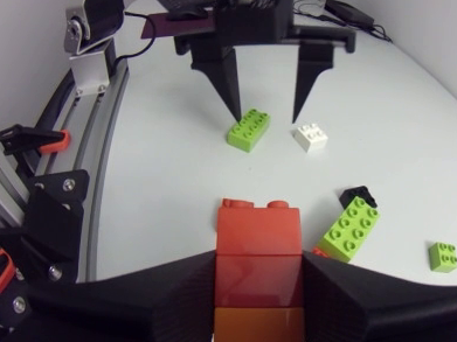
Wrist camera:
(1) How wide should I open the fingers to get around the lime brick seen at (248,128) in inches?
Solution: 1.4 inches
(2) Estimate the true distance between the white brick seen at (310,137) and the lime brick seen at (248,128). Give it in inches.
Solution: 3.1 inches
